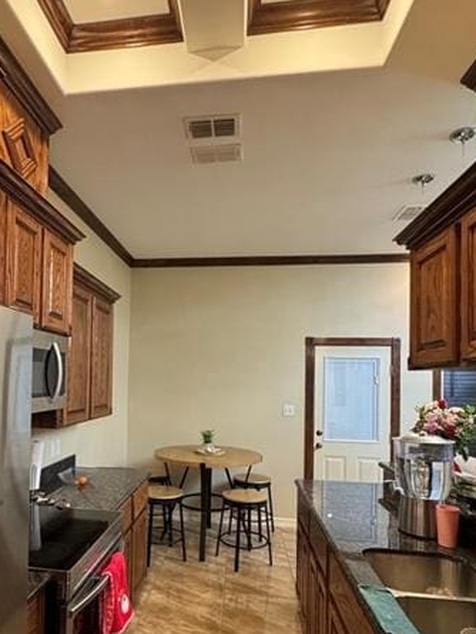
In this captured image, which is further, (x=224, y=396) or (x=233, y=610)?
(x=224, y=396)

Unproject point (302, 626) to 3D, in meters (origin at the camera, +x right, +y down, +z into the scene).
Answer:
(0.42, 2.03, 2.84)

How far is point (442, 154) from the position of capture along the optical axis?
313 cm

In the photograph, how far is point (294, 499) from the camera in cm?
507

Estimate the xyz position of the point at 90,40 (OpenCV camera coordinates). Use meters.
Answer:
(-0.71, -1.27, 2.23)

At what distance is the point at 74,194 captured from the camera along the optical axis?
339 centimetres

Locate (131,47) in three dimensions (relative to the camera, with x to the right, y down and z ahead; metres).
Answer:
(-0.51, -1.24, 2.26)

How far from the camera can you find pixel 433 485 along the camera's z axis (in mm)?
2243

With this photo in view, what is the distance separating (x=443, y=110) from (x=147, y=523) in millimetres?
3300

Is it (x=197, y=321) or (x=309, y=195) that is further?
(x=197, y=321)

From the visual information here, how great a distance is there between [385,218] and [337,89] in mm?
2094

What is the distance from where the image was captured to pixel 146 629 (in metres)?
2.68

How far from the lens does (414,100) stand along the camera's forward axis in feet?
8.25

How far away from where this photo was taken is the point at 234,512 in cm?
453

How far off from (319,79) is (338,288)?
3319 mm

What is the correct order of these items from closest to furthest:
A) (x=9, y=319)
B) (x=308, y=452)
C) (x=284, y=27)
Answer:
(x=9, y=319)
(x=284, y=27)
(x=308, y=452)

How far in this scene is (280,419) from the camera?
521 cm

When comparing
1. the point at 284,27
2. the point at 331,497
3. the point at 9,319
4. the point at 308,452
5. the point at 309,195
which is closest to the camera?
the point at 9,319

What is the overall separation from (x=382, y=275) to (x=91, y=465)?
3.74m

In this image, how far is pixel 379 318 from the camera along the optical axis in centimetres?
540

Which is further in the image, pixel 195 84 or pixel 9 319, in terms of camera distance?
pixel 195 84

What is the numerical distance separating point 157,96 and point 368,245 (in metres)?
3.28

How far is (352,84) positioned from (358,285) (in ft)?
10.7
